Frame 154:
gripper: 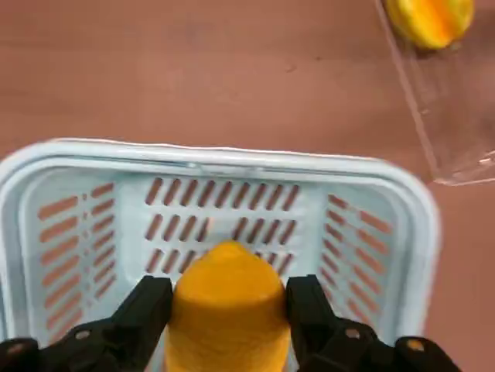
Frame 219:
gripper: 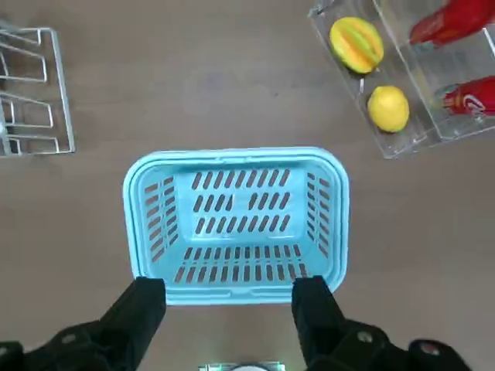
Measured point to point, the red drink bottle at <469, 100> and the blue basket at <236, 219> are 432 mm apart.
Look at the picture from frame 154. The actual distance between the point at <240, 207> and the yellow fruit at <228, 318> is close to 269 mm.
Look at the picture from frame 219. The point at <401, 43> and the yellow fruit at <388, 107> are 142 mm apart.
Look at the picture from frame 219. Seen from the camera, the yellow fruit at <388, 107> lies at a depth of 512 mm.
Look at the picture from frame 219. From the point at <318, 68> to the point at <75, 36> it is 462 mm.
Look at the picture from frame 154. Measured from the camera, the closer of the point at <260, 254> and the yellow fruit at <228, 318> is the yellow fruit at <228, 318>.
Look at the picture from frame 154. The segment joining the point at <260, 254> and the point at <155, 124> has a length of 214 mm.
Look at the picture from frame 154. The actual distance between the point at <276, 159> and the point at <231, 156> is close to 30 mm.
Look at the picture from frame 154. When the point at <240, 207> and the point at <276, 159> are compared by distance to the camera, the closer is the point at <276, 159>.
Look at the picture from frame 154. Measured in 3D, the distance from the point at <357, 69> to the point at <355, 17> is 58 mm.
